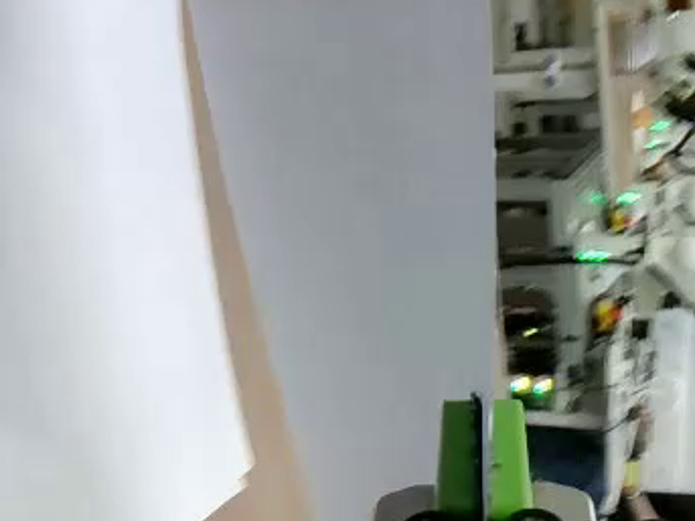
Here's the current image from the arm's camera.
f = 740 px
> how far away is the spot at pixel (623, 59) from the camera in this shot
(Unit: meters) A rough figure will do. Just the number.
2.01
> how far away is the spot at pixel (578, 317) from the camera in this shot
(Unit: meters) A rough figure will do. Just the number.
2.04
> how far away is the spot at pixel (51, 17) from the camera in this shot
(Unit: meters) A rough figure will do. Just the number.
0.30
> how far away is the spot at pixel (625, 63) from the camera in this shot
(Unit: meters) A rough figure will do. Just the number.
2.01
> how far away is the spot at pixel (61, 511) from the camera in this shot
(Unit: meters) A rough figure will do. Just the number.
0.32
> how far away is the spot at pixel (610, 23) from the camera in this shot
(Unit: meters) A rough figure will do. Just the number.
1.86
